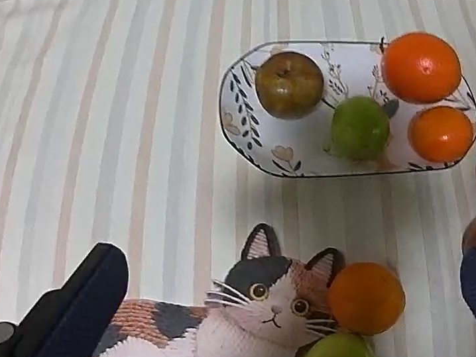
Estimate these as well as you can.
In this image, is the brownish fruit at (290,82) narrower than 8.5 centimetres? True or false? True
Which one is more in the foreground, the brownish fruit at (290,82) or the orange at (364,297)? orange
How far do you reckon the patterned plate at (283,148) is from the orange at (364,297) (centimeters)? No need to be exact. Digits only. 17
